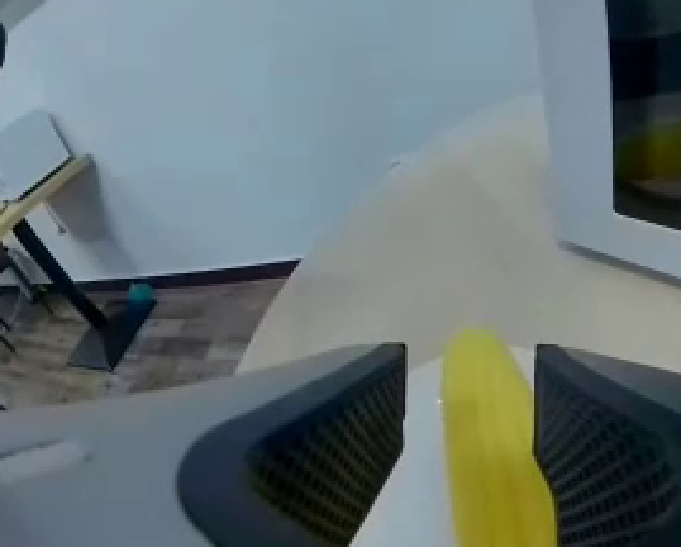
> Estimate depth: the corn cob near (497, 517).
It's about 14.4 centimeters away.
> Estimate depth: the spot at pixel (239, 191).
It's about 144.8 centimeters away.
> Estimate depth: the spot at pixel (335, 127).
It's about 115.6 centimeters away.
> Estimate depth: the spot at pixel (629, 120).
It's about 15.0 centimeters away.
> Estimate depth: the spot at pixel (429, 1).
It's about 81.0 centimeters away.
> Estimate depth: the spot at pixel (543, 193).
It's about 32.0 centimeters away.
